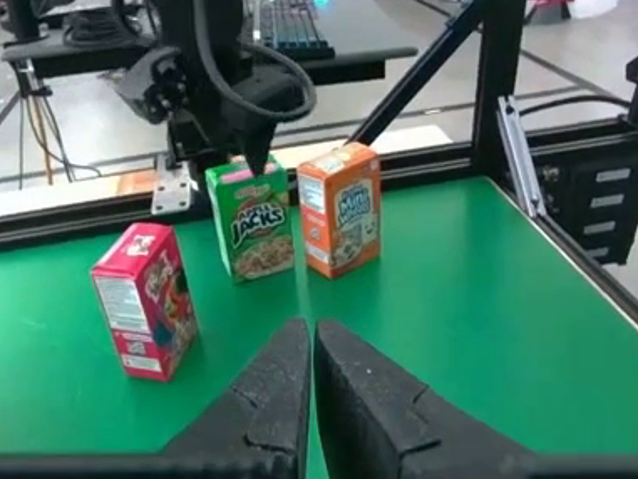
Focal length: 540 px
[INFO] more distant of the spot at 99,56 / the spot at 121,292: The spot at 99,56.
[INFO] more distant of the spot at 543,250 / the spot at 380,402: The spot at 543,250.
[INFO] more distant of the spot at 337,27 / the spot at 422,253: The spot at 337,27.
[INFO] the spot at 267,32 range from camera: 1087 mm.
